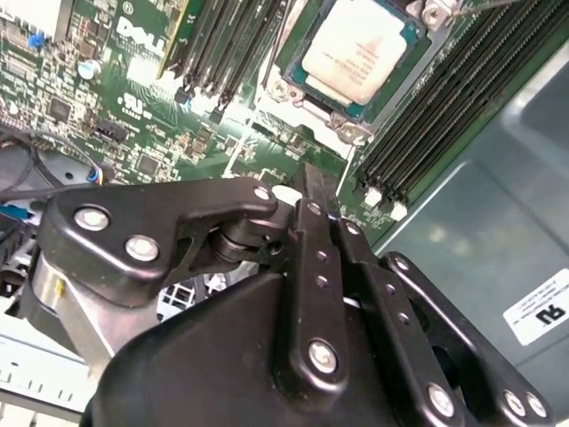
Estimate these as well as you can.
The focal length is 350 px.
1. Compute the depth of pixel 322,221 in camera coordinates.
4.6 inches, roughly.
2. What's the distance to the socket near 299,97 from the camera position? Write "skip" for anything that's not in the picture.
Its depth is about 7.7 inches.
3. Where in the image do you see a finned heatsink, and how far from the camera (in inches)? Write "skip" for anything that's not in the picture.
skip
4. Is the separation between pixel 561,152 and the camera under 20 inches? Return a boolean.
true
